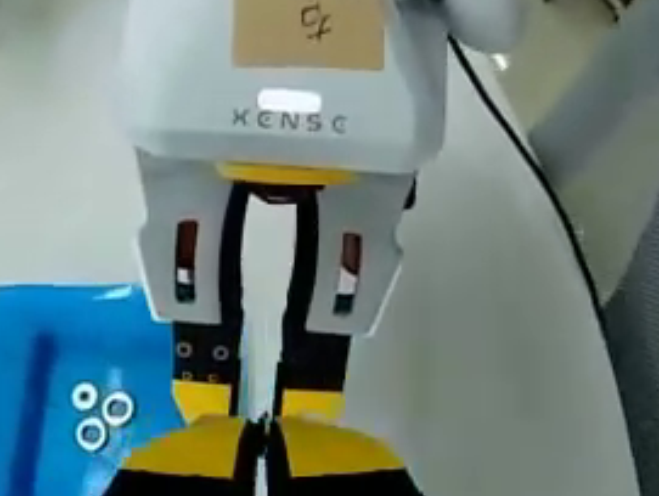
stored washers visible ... Yes
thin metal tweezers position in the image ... Not in this picture
